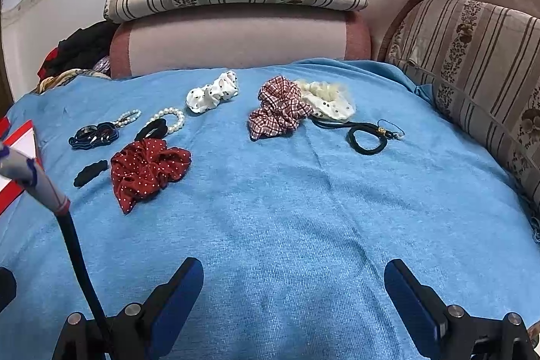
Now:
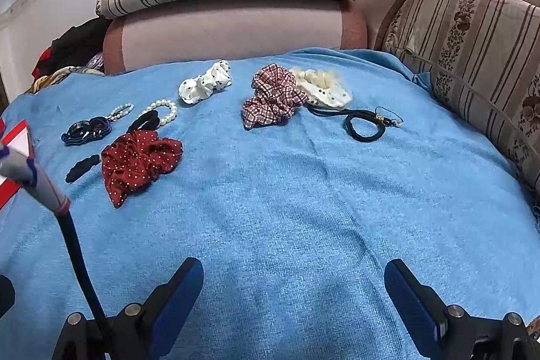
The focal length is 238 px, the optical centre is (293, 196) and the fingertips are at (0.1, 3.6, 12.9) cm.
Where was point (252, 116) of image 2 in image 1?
[259, 127]
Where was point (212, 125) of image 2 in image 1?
[219, 135]
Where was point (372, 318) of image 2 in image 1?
[371, 324]
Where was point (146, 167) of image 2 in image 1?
[156, 175]
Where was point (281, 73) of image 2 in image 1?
[287, 85]
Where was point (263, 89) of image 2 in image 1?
[269, 101]
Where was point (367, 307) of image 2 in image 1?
[367, 314]
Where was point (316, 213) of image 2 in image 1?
[319, 225]
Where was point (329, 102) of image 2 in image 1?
[333, 115]
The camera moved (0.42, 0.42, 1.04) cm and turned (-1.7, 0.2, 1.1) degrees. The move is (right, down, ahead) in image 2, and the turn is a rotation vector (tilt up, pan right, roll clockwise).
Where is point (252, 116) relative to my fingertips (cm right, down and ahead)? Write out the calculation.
Match in image 1: (259, 127)
Lens distortion: small
With the camera's turn undone = (259, 127) rotated by (1.7, -0.2, -1.1) degrees = (256, 120)
Parallax in x = 256 - 252 = 4 px, too small to triangulate
Estimated depth ~ 28.6 cm
Right of the camera ~ -5.2 cm
Down from the camera ~ -10.2 cm
From the fingertips = (right, down, depth) - fingertips = (-5.2, -10.2, 28.6) - (0.1, 3.6, 12.9) = (-5.3, -13.8, 15.7) cm
Between the fingers? no
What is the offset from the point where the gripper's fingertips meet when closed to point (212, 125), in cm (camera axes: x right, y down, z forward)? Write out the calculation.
Match in image 1: (219, 135)
Lens distortion: small
With the camera's turn undone = (219, 135) rotated by (1.7, -0.2, -1.1) degrees = (216, 129)
Parallax in x = 216 - 212 = 4 px, too small to triangulate
Estimated depth ~ 28.3 cm
Right of the camera ~ -10.5 cm
Down from the camera ~ -9.2 cm
From the fingertips = (right, down, depth) - fingertips = (-10.5, -9.2, 28.3) - (0.1, 3.6, 12.9) = (-10.6, -12.8, 15.4) cm
Between the fingers? no
